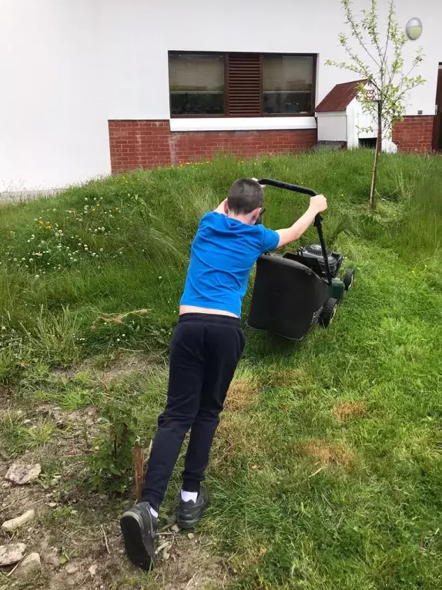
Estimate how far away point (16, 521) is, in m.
2.52
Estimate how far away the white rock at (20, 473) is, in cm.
284.6
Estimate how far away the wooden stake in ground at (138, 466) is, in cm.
248.2
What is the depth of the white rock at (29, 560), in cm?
229.7
